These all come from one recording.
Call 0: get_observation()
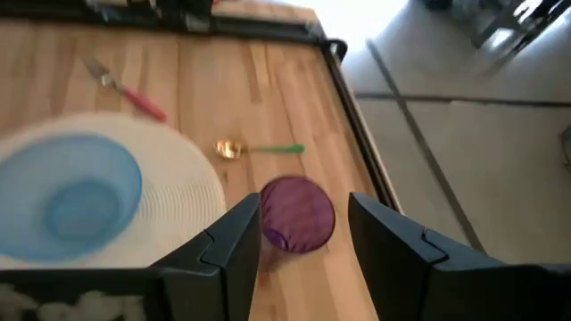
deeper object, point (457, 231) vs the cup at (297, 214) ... point (457, 231)
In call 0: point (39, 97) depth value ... 48 centimeters
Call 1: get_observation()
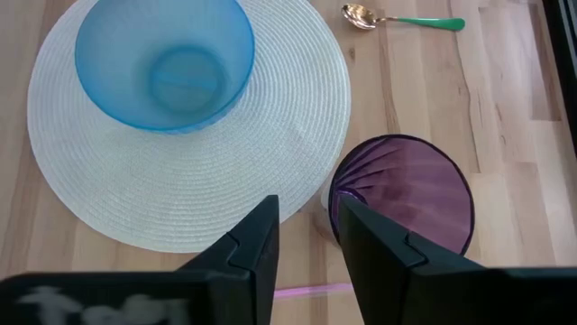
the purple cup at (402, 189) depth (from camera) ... 20 centimeters
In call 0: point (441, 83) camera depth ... 237 centimeters
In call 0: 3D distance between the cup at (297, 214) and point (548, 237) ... 218 centimeters
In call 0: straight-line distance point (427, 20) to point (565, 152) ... 169 centimeters
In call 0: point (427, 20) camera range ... 293 centimeters
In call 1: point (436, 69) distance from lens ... 37 centimeters
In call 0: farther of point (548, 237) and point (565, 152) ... point (565, 152)
